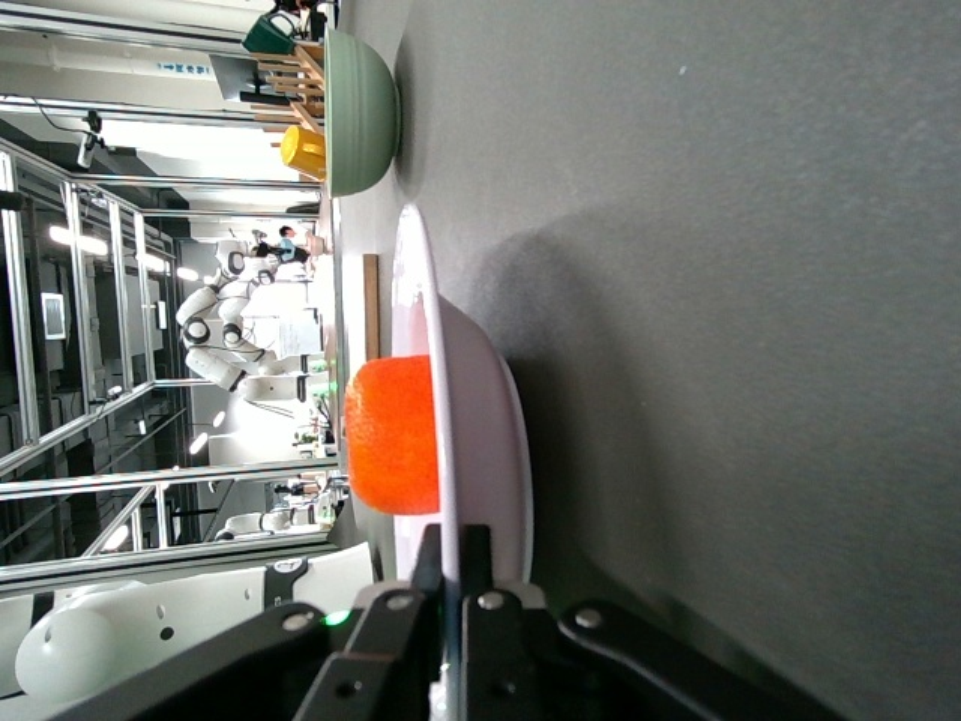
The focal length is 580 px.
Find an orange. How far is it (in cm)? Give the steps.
Pixel: (394, 436)
Edge pixels: (385, 357), (396, 516)
Apparent span = √((396 - 385)² + (516 - 357)²) = 159 px
Real span ≈ 6.2 cm
Depth = focal length · real span / apparent span = 580 · 6.2 / 159 = 22.6 cm
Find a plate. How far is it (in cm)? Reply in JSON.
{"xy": [481, 406], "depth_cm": 16.4}
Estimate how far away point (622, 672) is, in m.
0.10
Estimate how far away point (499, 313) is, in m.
0.24
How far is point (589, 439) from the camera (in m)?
0.17
